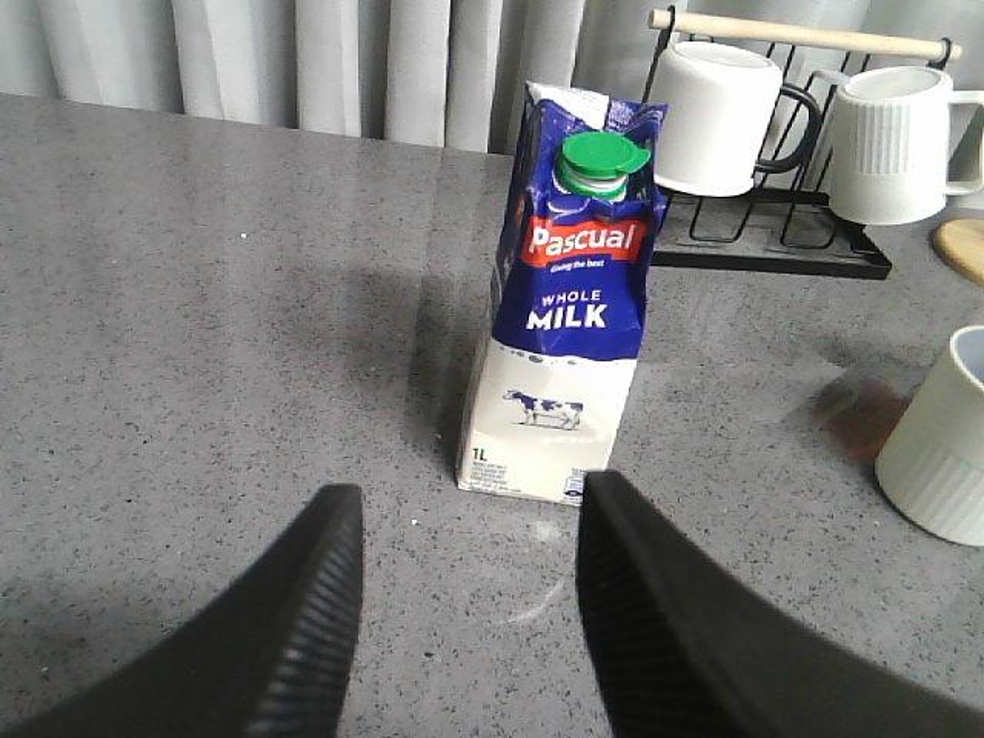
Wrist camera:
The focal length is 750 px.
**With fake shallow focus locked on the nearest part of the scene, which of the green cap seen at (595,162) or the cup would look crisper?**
The green cap

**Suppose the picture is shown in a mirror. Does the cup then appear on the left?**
Yes

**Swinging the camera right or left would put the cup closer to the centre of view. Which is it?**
Right

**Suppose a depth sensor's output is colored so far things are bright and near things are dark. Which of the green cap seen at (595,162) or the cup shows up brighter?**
The cup

